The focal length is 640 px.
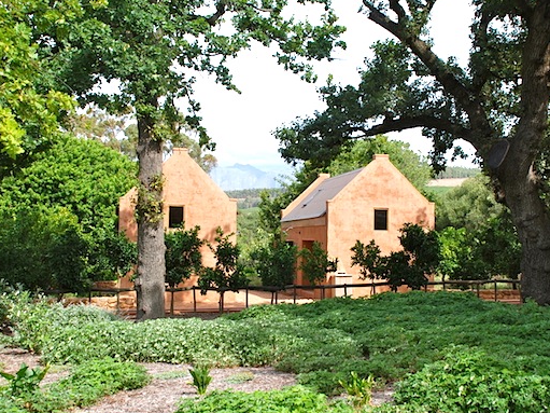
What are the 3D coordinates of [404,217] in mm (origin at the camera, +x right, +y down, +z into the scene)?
(5771, 482, 28615)

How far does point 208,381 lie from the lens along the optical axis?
7.44 meters

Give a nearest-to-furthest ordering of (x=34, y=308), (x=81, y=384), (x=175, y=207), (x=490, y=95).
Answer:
(x=81, y=384)
(x=34, y=308)
(x=490, y=95)
(x=175, y=207)

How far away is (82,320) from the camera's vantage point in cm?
1255

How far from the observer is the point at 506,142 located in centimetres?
1504

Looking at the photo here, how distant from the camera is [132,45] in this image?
1410 centimetres

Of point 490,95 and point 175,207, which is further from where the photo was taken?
point 175,207

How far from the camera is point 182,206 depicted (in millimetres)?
25955

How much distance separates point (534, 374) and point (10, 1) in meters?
6.61

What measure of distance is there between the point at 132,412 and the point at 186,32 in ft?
33.1

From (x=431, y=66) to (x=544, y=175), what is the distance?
155 inches

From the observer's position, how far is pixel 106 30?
13.2m

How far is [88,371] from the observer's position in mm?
8124

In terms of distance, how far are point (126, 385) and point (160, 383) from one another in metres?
0.56

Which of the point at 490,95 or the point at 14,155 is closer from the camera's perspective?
the point at 14,155

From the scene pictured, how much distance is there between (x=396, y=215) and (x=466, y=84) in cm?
1256

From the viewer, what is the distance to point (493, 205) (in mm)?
44881

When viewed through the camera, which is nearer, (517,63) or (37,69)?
(37,69)

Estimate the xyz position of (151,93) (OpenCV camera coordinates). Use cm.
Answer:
(-270, -247, 1399)

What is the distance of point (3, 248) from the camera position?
16491 mm

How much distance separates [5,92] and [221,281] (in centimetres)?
1329

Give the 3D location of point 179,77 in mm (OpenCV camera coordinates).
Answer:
(-2247, -3028, 15033)

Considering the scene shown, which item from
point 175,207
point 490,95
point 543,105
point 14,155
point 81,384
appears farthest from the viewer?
point 175,207
